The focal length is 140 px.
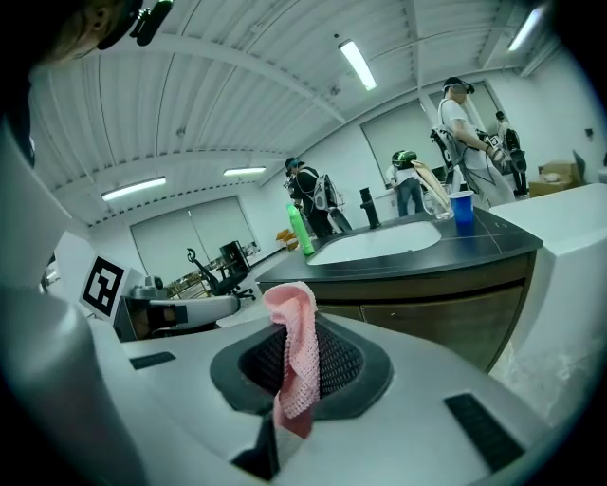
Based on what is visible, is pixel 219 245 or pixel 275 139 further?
pixel 219 245

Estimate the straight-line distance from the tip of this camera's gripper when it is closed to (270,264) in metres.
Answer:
4.13

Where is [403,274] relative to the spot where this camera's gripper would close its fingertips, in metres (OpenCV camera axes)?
(0.191, 0.006, 0.126)

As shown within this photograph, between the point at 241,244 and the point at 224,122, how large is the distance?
3.52 metres

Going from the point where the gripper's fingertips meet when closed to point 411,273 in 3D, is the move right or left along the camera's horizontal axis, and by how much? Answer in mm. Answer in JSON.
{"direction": "right", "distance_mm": 202}

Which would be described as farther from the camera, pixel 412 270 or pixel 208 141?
pixel 208 141

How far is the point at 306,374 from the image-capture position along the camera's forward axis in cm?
7.6

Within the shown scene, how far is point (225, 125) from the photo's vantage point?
6.076 ft

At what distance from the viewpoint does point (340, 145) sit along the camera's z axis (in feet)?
10.56

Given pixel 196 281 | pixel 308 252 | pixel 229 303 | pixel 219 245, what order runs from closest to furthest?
1. pixel 229 303
2. pixel 308 252
3. pixel 196 281
4. pixel 219 245

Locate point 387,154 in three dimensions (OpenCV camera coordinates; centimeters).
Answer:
(194.4, -207.6, 278.2)

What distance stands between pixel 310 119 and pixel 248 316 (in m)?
3.91

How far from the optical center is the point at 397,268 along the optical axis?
0.815 ft

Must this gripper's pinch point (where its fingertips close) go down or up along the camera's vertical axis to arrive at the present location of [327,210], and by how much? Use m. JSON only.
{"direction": "up", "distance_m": 0.417}

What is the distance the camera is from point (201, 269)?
1852mm

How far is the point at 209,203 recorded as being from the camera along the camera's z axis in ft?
12.86

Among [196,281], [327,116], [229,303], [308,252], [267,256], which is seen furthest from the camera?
[267,256]

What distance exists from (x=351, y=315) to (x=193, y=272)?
176.81 inches

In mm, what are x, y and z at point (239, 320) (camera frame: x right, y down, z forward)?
(-860, 1028, 1677)

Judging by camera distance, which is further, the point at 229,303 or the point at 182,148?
the point at 182,148

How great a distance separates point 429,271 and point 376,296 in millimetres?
121

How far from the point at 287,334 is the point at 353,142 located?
4.09m

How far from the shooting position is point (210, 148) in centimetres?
220.7

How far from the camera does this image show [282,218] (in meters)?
5.12

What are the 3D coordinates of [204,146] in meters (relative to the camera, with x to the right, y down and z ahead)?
(-1.868, -1.797, 2.066)

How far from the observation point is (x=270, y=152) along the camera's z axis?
343.6 cm

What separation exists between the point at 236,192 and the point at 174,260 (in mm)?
2908
